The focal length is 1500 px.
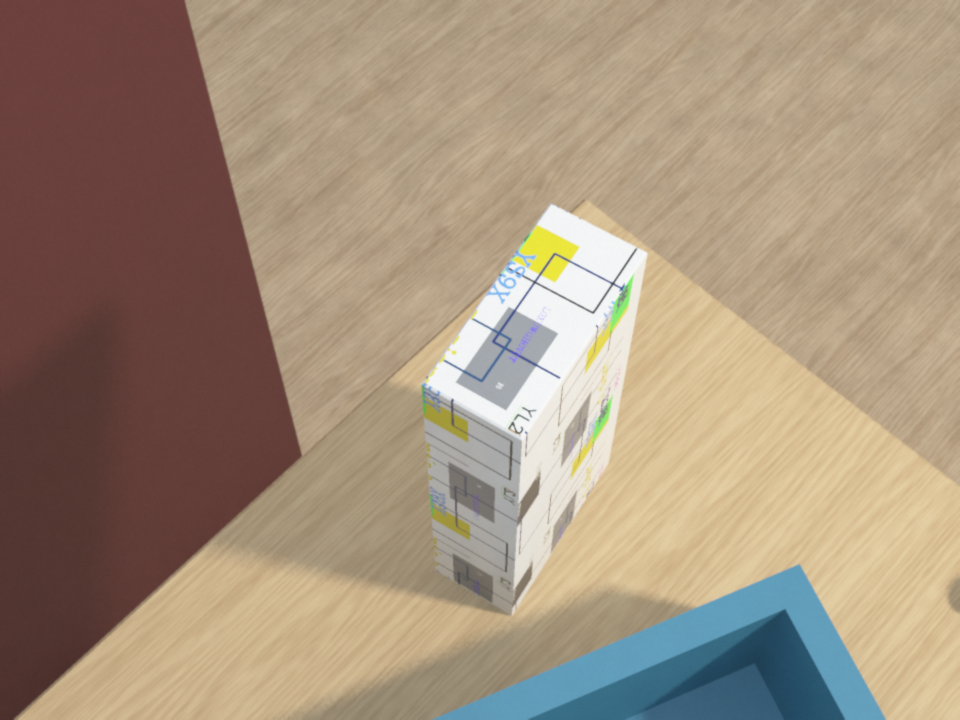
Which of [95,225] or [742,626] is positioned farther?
[95,225]

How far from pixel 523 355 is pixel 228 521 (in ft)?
3.74

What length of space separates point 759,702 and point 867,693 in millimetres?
78

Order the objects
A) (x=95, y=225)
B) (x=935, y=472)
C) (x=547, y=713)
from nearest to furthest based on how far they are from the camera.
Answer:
(x=547, y=713)
(x=935, y=472)
(x=95, y=225)

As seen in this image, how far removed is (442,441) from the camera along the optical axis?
0.53 m

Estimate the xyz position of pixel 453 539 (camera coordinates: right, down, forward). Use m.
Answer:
(-0.011, 0.072, 0.606)

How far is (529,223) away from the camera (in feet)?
5.87

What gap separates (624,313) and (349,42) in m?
1.45

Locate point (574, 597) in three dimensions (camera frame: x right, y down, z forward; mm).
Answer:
(41, 103, 649)

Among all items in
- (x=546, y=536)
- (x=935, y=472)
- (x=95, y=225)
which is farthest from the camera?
(x=95, y=225)

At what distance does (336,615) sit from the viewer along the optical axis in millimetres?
645

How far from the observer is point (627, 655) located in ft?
1.84

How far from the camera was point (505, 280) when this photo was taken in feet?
1.68

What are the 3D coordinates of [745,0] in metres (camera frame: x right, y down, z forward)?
(0.345, -0.467, 1.950)

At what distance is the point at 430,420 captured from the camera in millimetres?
516

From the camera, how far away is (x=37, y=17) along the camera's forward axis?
889 millimetres

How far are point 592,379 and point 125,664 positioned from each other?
245 millimetres

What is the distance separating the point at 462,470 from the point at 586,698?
0.330 feet

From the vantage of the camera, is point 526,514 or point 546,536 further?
point 546,536

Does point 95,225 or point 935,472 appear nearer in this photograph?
point 935,472

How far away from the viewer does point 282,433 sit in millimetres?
1550

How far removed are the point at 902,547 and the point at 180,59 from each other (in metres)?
0.60

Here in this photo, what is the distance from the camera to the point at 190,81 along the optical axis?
1044mm
